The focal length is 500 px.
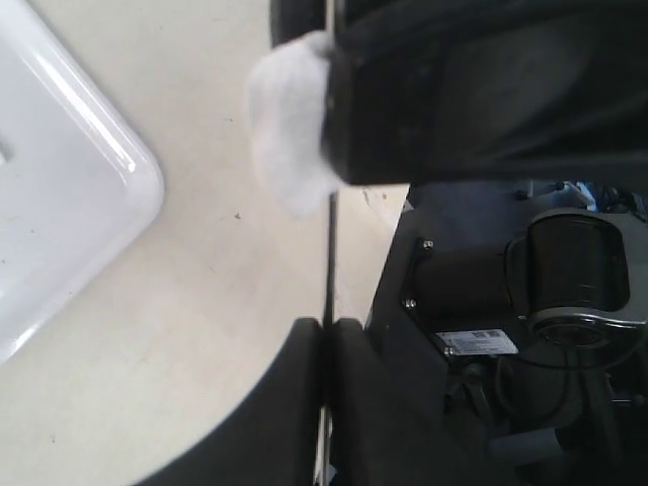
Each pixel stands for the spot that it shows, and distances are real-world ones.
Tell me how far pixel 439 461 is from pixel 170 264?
0.843 ft

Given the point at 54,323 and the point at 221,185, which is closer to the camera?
the point at 54,323

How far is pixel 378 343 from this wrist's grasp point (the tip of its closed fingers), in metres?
0.310

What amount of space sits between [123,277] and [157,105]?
0.376 feet

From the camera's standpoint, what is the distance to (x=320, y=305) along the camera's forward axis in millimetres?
392

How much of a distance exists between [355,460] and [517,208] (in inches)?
143.49

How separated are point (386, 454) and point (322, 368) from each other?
0.033 m

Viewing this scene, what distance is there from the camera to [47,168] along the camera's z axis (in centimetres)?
25.6

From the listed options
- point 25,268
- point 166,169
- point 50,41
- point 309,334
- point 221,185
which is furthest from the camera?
point 221,185

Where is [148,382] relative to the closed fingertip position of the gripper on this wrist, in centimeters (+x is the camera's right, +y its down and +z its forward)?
(-9.5, 5.5, 15.1)

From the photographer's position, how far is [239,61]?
391 mm

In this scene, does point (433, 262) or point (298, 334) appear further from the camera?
point (433, 262)

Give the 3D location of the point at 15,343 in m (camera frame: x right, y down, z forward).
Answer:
(-0.135, 0.054, 0.222)

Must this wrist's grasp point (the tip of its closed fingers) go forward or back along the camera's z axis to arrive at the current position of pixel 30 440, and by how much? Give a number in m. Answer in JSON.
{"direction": "forward", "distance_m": 0.103}

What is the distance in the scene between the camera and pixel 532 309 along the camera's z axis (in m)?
0.376

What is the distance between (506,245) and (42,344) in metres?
0.338

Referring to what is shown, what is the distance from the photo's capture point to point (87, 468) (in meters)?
0.238

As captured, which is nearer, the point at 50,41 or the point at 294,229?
the point at 50,41

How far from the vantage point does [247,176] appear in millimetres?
365

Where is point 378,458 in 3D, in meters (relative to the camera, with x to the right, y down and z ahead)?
(0.007, 0.031, 0.065)

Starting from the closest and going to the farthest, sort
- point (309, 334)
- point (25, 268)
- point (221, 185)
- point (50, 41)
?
point (309, 334), point (25, 268), point (50, 41), point (221, 185)

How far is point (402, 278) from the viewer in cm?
45.0

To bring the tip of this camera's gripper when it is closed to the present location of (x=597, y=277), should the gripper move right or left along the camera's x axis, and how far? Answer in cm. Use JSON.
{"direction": "right", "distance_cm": 19.8}

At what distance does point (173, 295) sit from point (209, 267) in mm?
32

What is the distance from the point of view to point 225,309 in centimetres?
32.1

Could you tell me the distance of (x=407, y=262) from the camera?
18.22 inches

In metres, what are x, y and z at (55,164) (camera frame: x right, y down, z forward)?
(-0.138, -0.029, 0.259)
